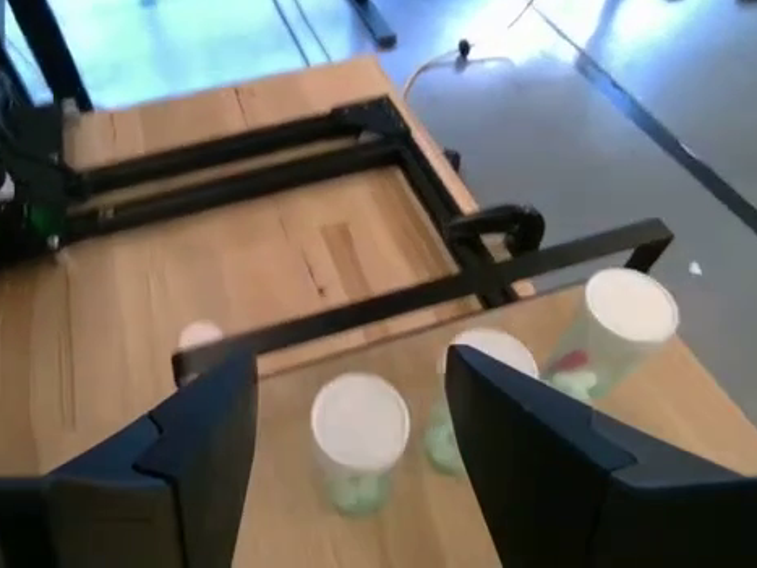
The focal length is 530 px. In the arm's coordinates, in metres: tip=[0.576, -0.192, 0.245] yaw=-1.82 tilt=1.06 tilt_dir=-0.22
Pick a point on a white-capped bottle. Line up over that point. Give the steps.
White-capped bottle: at (360, 438)
Where the gripper would land: (358, 437)
Gap right in the picture ~ 0.001 m
Gap up in the picture ~ 0.000 m
Picture right, in the arm's axes = (cos(yaw), sin(yaw)) = (cos(-1.82), sin(-1.82)) = (-0.247, -0.969)
Picture up, in the arm's axes = (-sin(yaw), cos(yaw)) = (0.969, -0.247)
Move = gap right * picture right + gap up * picture up = 0.001 * (-0.247, -0.969) + 0.000 * (0.969, -0.247) = (0.000, -0.001) m
Target = tip + move = (0.576, -0.192) + (0.000, -0.001) = (0.576, -0.193) m
Length of the move = sqrt(0.000**2 + (-0.001)**2) = 0.001 m
Lined up already (within 0.02 m)? 0.001 < 0.02, so yes
